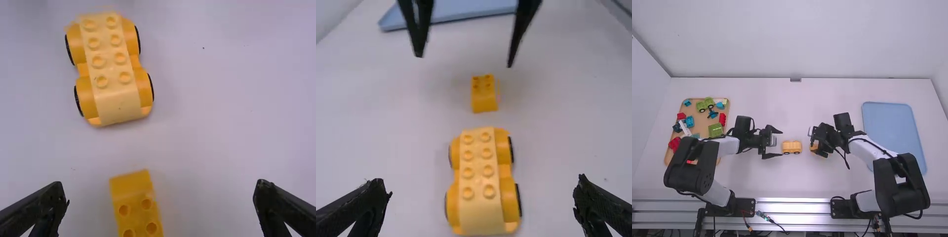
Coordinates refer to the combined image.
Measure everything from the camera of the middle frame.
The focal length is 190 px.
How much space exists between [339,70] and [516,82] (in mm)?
351

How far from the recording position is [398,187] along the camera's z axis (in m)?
0.201

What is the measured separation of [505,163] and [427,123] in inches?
4.90

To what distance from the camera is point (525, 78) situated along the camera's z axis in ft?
0.902

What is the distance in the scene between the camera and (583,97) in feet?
0.770

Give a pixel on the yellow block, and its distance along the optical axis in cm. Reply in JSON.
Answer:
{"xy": [484, 93], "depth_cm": 23.8}

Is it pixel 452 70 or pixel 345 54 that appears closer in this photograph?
pixel 452 70

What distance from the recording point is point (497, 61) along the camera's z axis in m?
0.311

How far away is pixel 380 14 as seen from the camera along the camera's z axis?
55.4 centimetres

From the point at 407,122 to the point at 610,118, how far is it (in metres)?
0.245

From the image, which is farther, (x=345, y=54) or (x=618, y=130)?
(x=345, y=54)

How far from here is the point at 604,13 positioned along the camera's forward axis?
13.78 inches

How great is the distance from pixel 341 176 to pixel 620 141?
0.306m

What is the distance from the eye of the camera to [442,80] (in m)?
0.303

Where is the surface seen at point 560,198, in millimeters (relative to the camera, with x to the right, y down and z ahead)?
(72, 68, 168)

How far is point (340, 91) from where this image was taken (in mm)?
333

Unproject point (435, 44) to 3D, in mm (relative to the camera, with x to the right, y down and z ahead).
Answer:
(-86, -151, 382)

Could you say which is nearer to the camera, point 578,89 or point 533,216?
point 533,216
